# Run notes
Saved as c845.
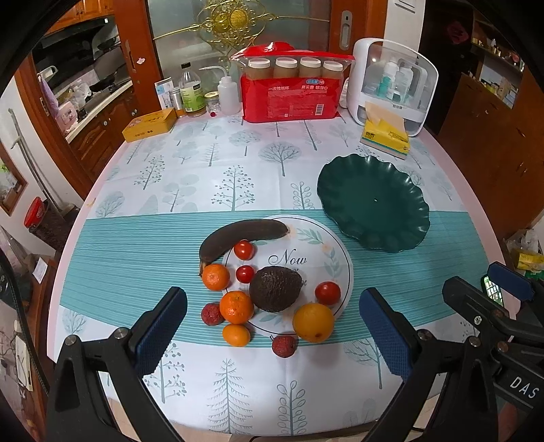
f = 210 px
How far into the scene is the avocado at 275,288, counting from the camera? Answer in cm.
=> I'd estimate 24.0 cm.
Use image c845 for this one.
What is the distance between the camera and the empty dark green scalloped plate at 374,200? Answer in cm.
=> It's roughly 37.1 cm from the lens.
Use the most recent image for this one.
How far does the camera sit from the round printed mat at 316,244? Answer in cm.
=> I'd estimate 33.1 cm.
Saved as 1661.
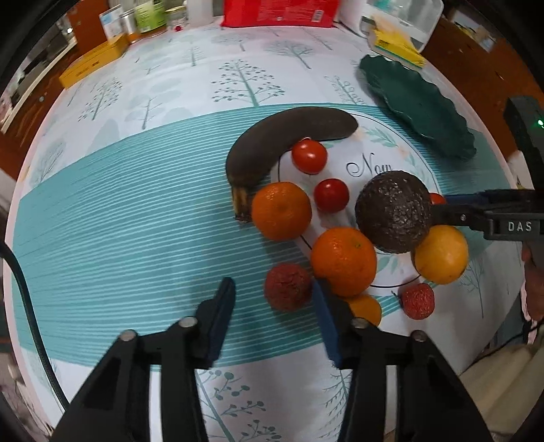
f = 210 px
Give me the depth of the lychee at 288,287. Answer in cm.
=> Looks like 11.3 cm.
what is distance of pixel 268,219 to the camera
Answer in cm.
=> Pixel 268,219 sits about 12.6 cm away.
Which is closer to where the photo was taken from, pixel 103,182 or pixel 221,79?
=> Going with pixel 103,182.
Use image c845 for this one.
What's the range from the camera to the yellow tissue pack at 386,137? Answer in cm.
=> The yellow tissue pack at 386,137 sits about 43.8 cm away.
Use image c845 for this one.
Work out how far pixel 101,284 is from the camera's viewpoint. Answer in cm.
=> Close to 29.0 cm.
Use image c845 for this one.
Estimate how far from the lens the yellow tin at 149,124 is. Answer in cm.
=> Estimated at 52.0 cm.
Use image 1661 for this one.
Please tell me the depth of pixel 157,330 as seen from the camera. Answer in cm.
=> About 12.5 cm.
